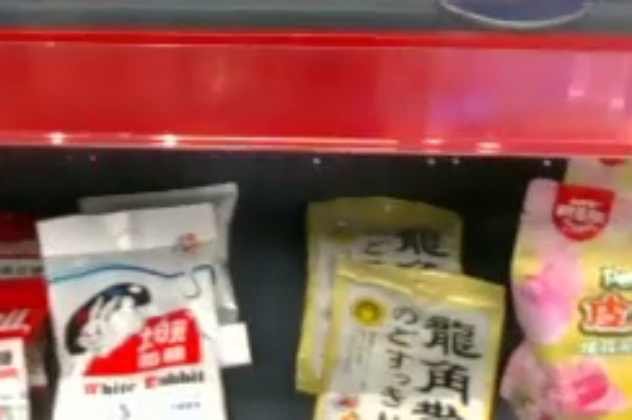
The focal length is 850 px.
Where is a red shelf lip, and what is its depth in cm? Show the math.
Pixel: (571, 92)
Edge pixels: (250, 147), (251, 32)
Size in pixels = √((251 - 250)² + (147 - 32)²) = 115 px
Actual size ≈ 3.8 cm
Distance = focal length × actual size / size in pixels = 850 × 3.8 / 115 = 28.1 cm
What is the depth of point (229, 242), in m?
0.730
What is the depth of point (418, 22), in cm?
27.6
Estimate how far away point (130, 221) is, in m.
0.658
